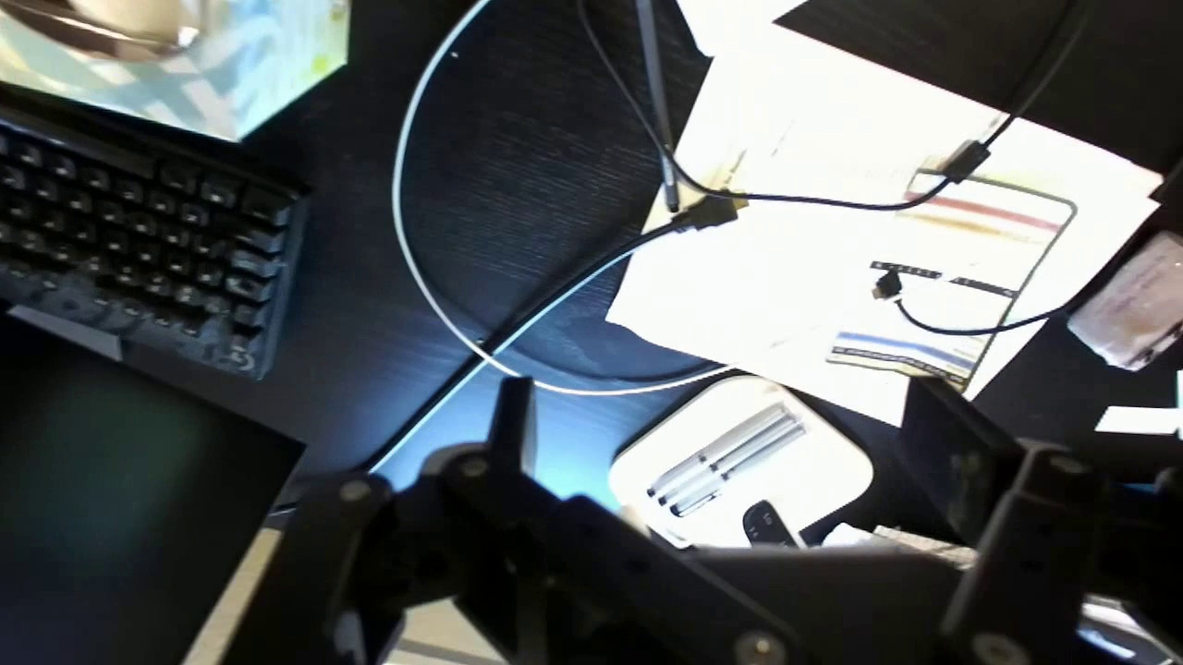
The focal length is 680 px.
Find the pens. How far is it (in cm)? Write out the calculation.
Position in the image: (739, 452)
Opposite edges: (659, 504), (795, 416)
Apparent span = sqrt((795 - 659)^2 + (504 - 416)^2) = 162 px
Actual span ≈ 13.2 cm
Depth = focal length * actual span / apparent span = 680 * 13.2 / 162 = 55.4 cm
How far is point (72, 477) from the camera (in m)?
0.366
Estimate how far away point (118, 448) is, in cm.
38.3
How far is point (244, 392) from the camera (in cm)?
54.7
